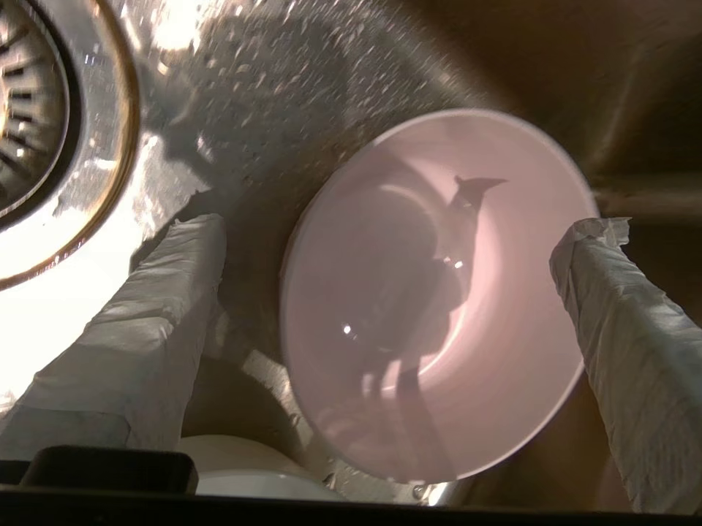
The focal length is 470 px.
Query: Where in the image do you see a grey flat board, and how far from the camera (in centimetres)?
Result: I can't find the grey flat board in this picture.
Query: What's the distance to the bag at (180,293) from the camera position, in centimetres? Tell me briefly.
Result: I'd need a view that shows the bag, and this one doesn't.
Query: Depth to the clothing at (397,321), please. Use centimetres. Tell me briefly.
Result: The camera can't see the clothing from here.
